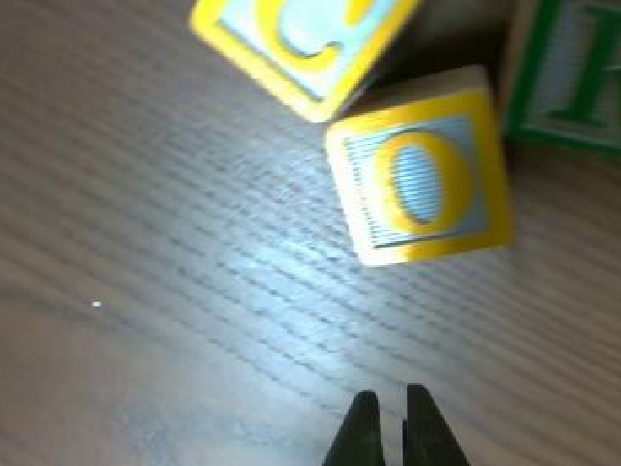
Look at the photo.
| true distance point 566,309 to point 513,311 | 0.013 metres |
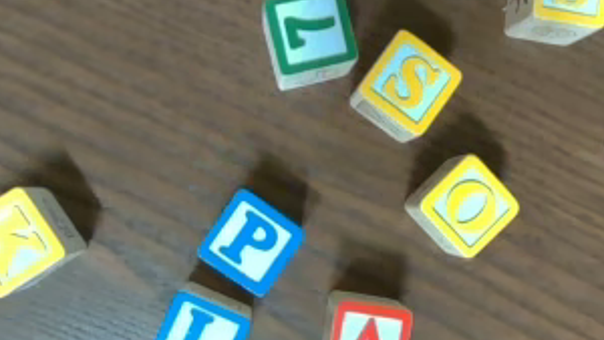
| true distance point 552,125 to point 63,97 | 0.205 metres |
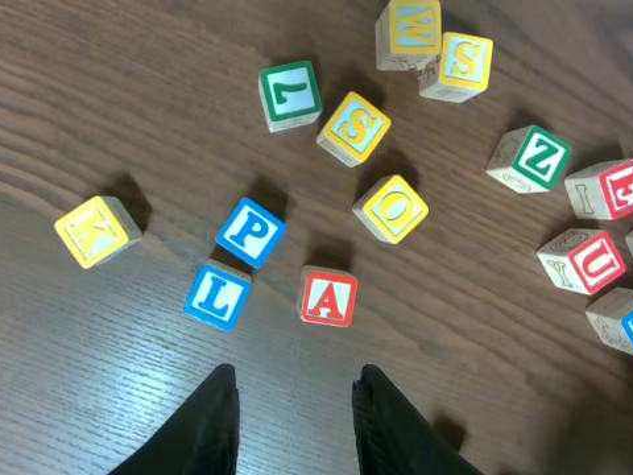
| true distance point 207,288 to point 125,232 | 0.054 metres |
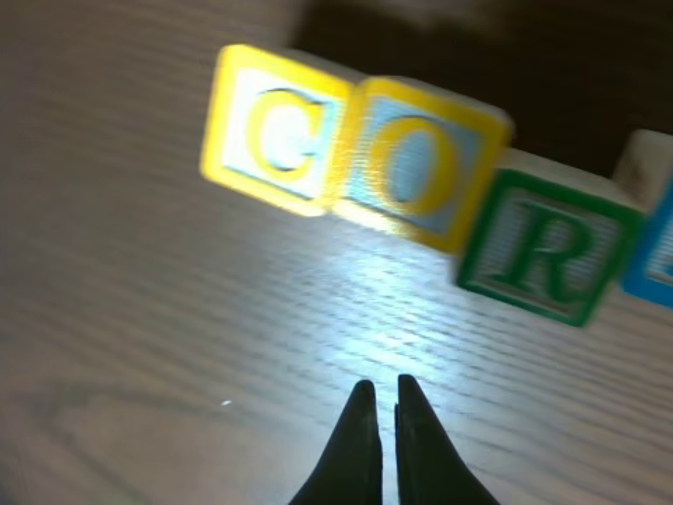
| true distance point 275,199 to point 94,289 | 0.105 metres |
